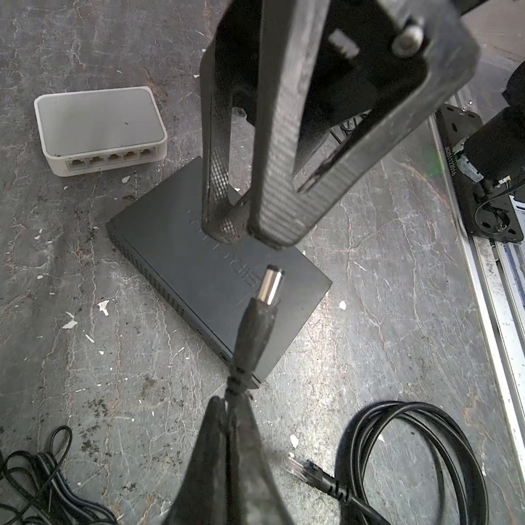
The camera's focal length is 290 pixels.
Input: Suppose the plug near x=268, y=289 were placed in the white switch near x=101, y=127's spot. Would it appear smaller in the camera image than it does now?
Output: yes
Input: A gripper sweeps horizontally across the image from the right edge to the left edge. Which does it pass first, the white switch near x=101, y=127 or the plug near x=268, y=289?
Output: the plug
Input: With two side-by-side cameras at this spot, which would have the smaller pixel offset between views: the white switch near x=101, y=127 or the plug near x=268, y=289?
Output: the white switch
Input: Does moving the plug near x=268, y=289 leftward, as the camera sees it, eat into the gap between it and the white switch near x=101, y=127?
Output: yes
